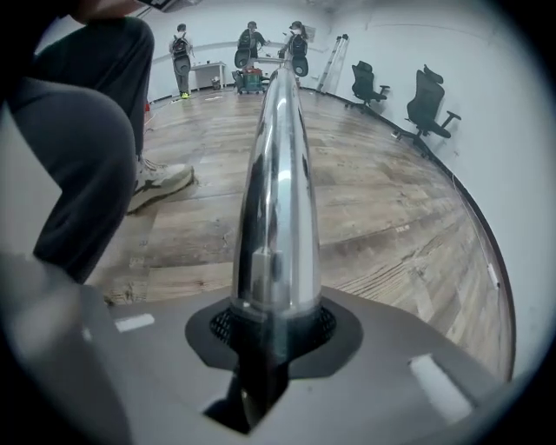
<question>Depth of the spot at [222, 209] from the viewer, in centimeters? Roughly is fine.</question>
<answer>33 cm</answer>
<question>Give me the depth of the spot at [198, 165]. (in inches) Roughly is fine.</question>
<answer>17 in</answer>
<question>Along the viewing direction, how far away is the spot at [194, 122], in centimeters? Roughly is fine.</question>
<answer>76 cm</answer>
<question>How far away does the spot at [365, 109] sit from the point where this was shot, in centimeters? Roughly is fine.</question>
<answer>188 cm</answer>
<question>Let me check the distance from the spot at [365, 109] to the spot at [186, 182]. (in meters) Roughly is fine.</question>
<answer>3.24 m</answer>
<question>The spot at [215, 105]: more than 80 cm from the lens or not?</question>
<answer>yes</answer>
